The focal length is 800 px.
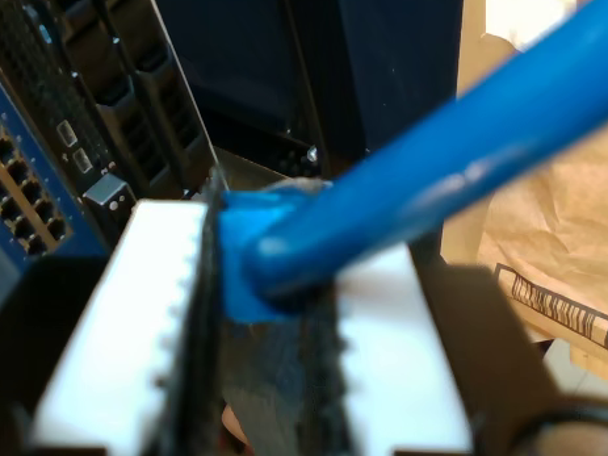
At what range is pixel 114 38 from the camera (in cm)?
38.9

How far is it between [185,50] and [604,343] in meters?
0.411

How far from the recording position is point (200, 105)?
0.744 metres

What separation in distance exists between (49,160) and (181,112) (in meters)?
0.079

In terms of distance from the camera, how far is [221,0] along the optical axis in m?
0.594

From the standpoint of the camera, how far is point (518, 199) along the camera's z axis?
1.552 feet

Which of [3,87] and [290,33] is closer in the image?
[3,87]

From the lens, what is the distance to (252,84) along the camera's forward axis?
65.5 cm

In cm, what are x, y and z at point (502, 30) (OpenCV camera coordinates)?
(10.2, -10.2, 41.8)

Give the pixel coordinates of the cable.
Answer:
[474,141]

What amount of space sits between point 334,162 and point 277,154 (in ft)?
0.301

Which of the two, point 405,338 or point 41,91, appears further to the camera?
point 41,91

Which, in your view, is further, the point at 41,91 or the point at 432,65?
the point at 432,65

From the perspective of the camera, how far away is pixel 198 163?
463 millimetres

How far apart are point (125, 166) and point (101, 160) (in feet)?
0.048

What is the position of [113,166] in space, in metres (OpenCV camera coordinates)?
(-0.100, -0.032, 0.417)

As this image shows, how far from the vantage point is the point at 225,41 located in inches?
25.00

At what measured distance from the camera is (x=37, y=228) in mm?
404
